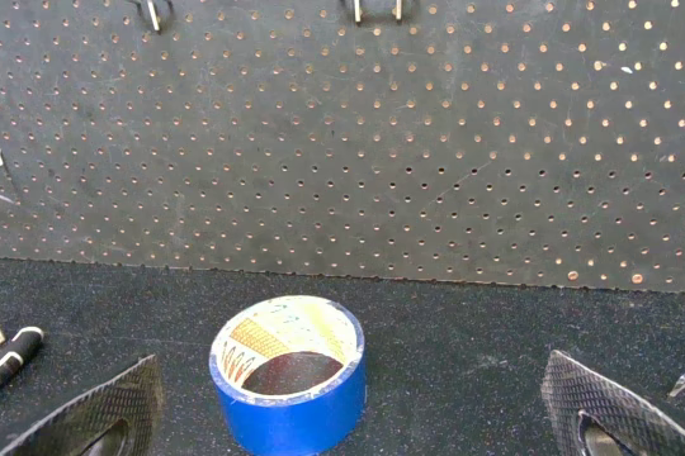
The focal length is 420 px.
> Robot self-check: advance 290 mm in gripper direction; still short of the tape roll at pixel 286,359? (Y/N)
N
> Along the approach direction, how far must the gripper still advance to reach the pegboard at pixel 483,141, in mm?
About 240 mm
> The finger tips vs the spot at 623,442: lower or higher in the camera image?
Higher
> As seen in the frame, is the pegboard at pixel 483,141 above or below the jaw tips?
Above
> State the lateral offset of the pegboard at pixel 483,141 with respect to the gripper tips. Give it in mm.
Right 95 mm
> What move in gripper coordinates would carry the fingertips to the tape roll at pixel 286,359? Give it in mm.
Left 51 mm, down 150 mm, forward 147 mm
